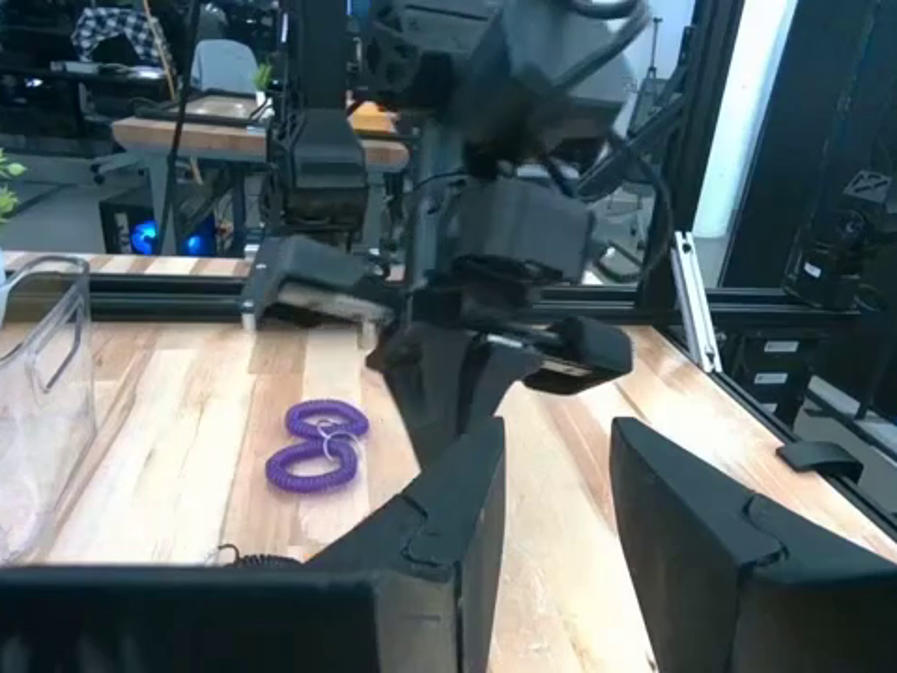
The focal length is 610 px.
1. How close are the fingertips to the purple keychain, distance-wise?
33.0 cm
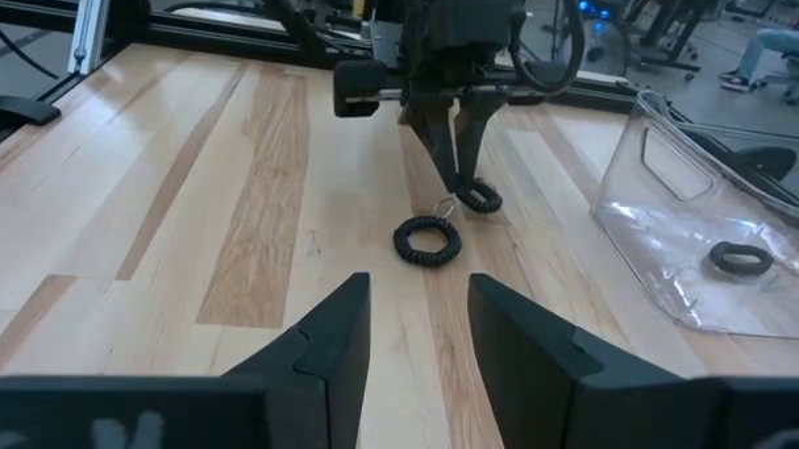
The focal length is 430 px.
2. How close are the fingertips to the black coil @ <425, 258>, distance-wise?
18.4 cm
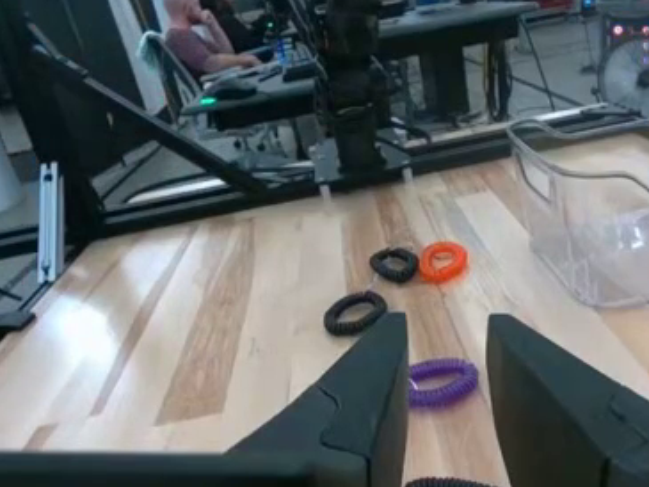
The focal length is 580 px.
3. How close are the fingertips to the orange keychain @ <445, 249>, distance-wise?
40.9 cm
